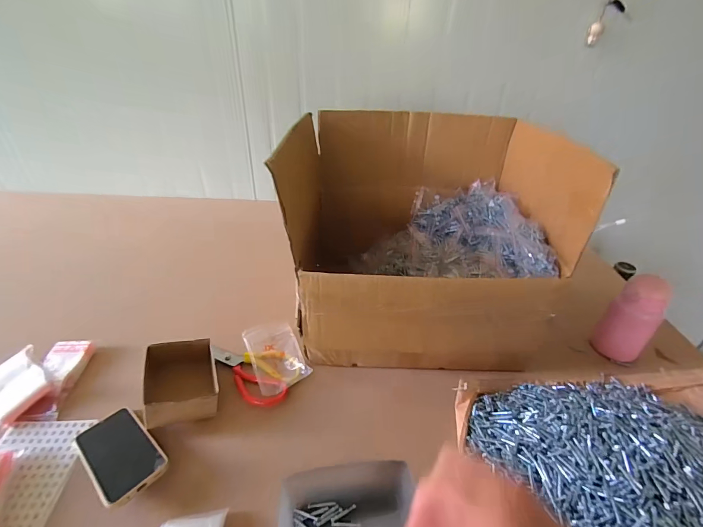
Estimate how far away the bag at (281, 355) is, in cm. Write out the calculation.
Edge pixels: (256, 326), (279, 393)
Physical size across the view ~ 13.4 cm
Size in pixels = sqrt((279 - 256)**2 + (393 - 326)**2) = 71 px
Focal length ~ 350 px
Distance from the camera = focal length * physical size / size in pixels = 350 * 13.4 / 71 = 66.1 cm
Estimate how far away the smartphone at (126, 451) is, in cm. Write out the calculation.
Edge pixels: (94, 423), (139, 491)
Physical size across the view ~ 11.6 cm
Size in pixels = sqrt((139 - 94)**2 + (491 - 423)**2) = 82 px
Distance from the camera = focal length * physical size / size in pixels = 350 * 11.6 / 82 = 49.5 cm
